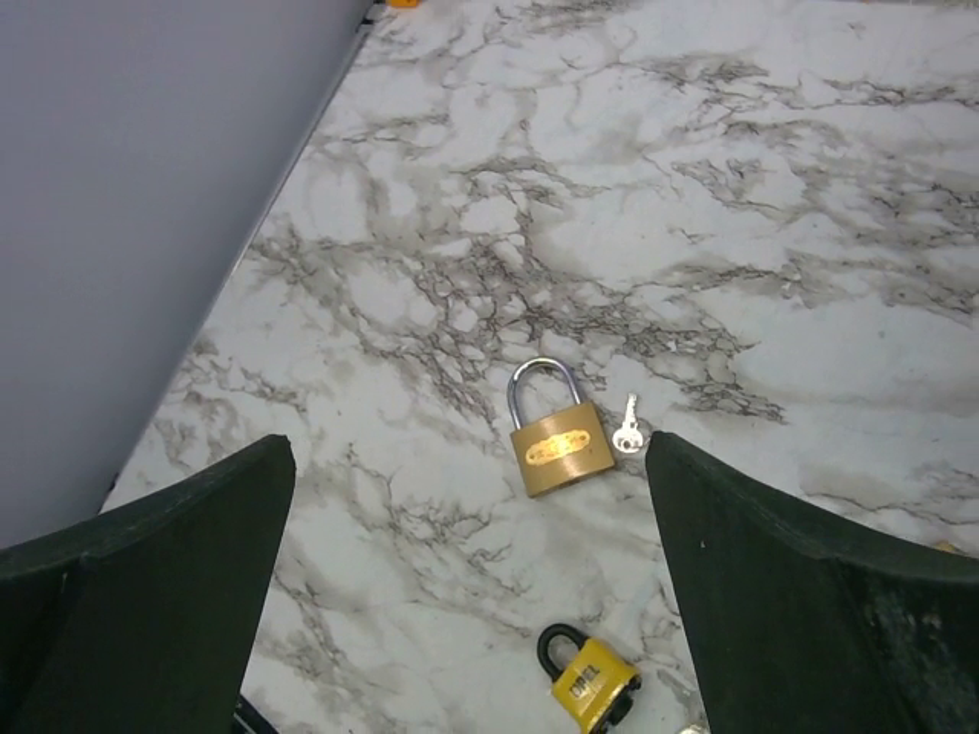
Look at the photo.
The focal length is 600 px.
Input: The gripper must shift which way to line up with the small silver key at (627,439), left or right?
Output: right
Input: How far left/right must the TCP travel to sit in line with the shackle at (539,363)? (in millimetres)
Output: right 43 mm
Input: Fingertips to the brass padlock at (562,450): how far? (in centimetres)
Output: around 28.1 cm
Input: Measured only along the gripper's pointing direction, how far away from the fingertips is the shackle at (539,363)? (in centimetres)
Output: around 22.1 cm
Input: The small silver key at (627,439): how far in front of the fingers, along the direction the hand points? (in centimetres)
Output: around 15.4 cm
